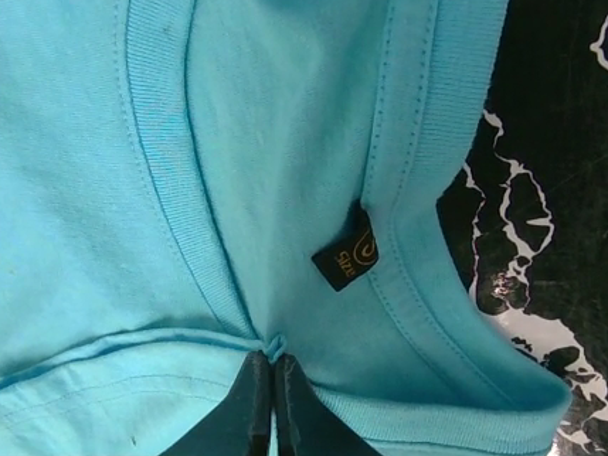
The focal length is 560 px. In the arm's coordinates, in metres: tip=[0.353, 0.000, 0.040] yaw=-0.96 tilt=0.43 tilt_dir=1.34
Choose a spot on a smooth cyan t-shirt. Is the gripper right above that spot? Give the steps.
Smooth cyan t-shirt: at (95, 153)
Going straight down, the gripper lands at: (293, 323)
Error right in the picture ~ -0.063 m
Error up in the picture ~ 0.045 m
Picture right, in the arm's axes = (cos(yaw), sin(yaw)) = (cos(-0.96), sin(-0.96)) = (0.574, -0.819)
Picture up, in the arm's axes = (-sin(yaw), cos(yaw)) = (0.819, 0.574)
Move = error right * picture right + error up * picture up = -0.063 * (0.574, -0.819) + 0.045 * (0.819, 0.574) = (0.001, 0.077) m
New position = tip + move = (0.353, 0.000) + (0.001, 0.077) = (0.354, 0.077) m
Length of the move = sqrt(0.001**2 + 0.077**2) = 0.077 m
Lined up (within 0.02 m)? 0.077 >= 0.02, so no
